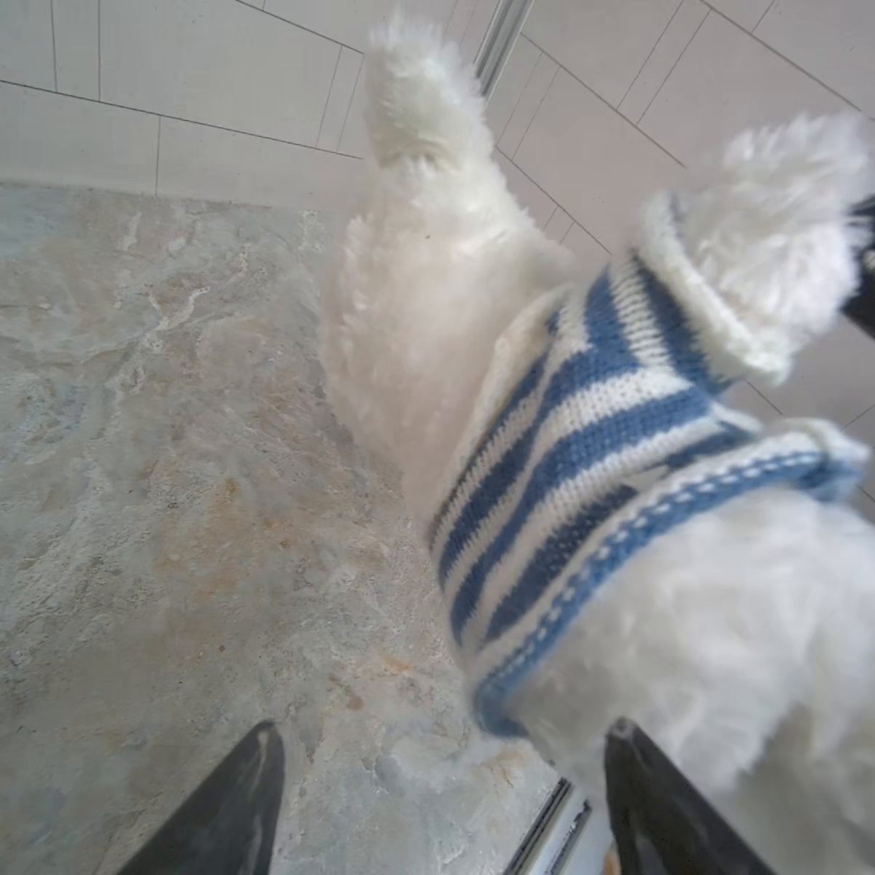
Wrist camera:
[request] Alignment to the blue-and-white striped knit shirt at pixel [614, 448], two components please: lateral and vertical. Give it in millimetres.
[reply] Go 36 millimeters to the right and 46 millimeters up.
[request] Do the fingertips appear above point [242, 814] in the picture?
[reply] Yes.
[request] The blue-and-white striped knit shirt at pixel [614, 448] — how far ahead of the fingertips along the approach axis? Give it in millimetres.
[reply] Approx. 28 millimeters.
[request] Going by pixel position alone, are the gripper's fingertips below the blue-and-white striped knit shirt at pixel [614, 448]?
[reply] Yes.
